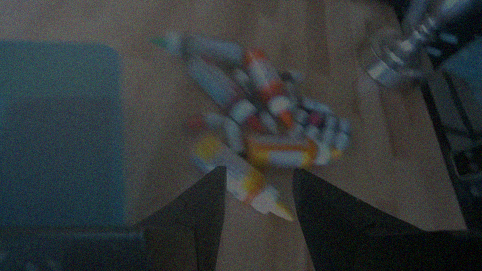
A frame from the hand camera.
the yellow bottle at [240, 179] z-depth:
237mm
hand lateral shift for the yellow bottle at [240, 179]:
Left: 13mm
